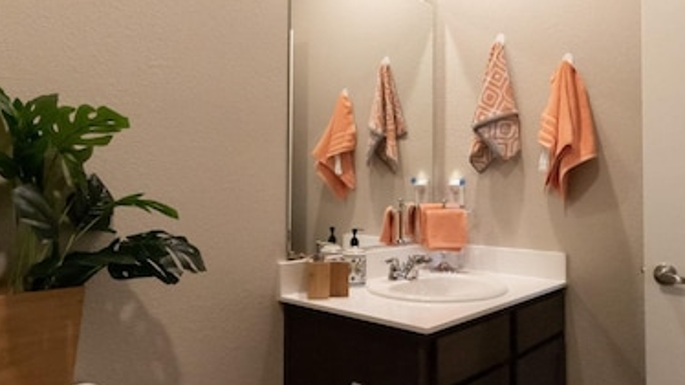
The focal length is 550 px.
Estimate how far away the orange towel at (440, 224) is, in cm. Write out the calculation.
Edge pixels: (418, 227), (468, 227)
True size ≈ 19.5 cm
Apparent size = 468 - 418 = 50 px
Depth = focal length × true size / apparent size = 550 × 19.5 / 50 = 214.5 cm
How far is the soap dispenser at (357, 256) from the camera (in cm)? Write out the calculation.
Edge pixels: (352, 227), (361, 285)
True size ≈ 20.0 cm
Apparent size = √((361 - 352)² + (285 - 227)²) = 59 px
Depth = focal length × true size / apparent size = 550 × 20.0 / 59 = 186.4 cm
